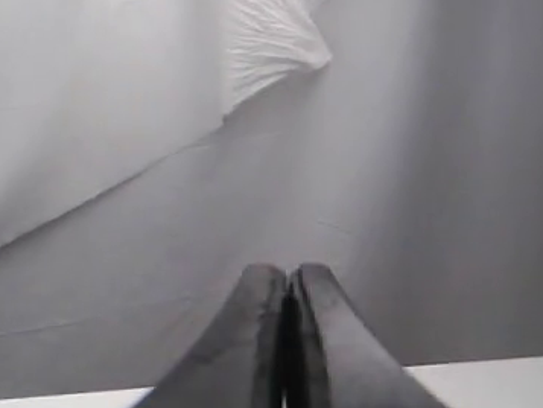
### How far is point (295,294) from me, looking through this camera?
0.11 m.

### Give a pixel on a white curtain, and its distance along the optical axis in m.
(98,41), 1.20 m

